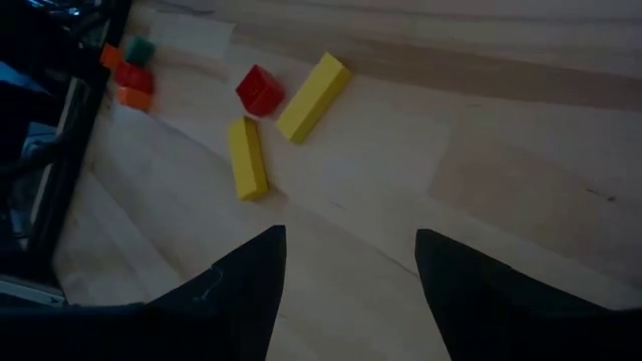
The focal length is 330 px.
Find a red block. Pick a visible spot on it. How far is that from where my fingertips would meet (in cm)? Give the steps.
Where the fingertips would meet: pixel (356, 237), depth ≈ 10.9 cm
Red block: pixel (259, 89), depth ≈ 28.1 cm
Ahead = object depth - fingertip depth = 28.1 - 10.9 = 17.2 cm
Right of the fingertips ≈ -6.7 cm
Down from the fingertips ≈ -9.8 cm
Total distance = √(ahead² + right² + down²) = √(17.2² + (-6.7)² + (-9.8)²) = 20.9 cm
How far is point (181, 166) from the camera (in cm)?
37.4
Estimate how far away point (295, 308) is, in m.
0.252
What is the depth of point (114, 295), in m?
0.427
